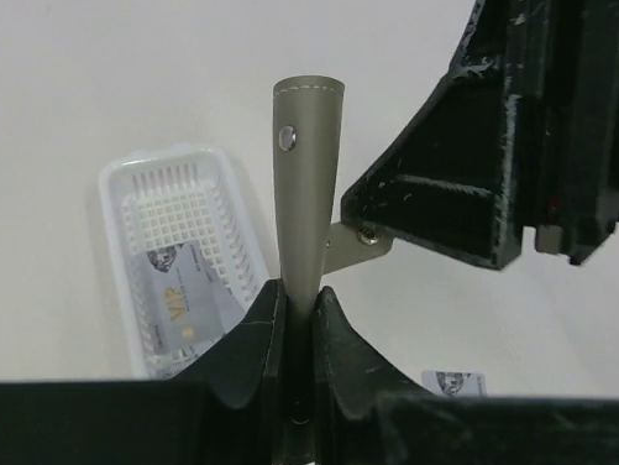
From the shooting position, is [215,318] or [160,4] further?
[160,4]

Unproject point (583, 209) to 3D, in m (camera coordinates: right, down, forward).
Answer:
(0.076, -0.006, 0.136)

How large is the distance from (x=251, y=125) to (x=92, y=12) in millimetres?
221

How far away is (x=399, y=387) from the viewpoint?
0.08 meters

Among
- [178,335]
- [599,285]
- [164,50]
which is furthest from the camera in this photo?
[164,50]

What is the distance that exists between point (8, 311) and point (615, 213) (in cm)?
39.2

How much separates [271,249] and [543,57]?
1.018 ft

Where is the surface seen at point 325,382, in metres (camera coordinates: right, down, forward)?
(0.003, 0.024, 0.077)

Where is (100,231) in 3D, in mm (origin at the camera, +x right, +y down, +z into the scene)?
(-176, -1, 400)

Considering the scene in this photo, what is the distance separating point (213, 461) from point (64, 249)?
0.40 m

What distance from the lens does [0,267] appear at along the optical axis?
37.3cm

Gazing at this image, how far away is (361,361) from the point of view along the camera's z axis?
8.8 cm

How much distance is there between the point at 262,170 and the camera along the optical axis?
1.488 ft

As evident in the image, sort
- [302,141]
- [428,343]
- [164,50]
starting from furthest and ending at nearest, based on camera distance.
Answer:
[164,50], [428,343], [302,141]

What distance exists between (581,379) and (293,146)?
403 millimetres

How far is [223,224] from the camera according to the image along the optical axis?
41.8 cm

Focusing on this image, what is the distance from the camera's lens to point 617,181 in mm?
140

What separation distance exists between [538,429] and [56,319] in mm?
395

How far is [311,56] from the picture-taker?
0.53 meters

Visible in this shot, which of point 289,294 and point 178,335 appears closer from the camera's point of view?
point 289,294

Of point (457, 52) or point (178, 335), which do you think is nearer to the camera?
point (457, 52)

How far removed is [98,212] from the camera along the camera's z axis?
1.337 ft

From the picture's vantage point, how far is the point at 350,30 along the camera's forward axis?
21.96 inches
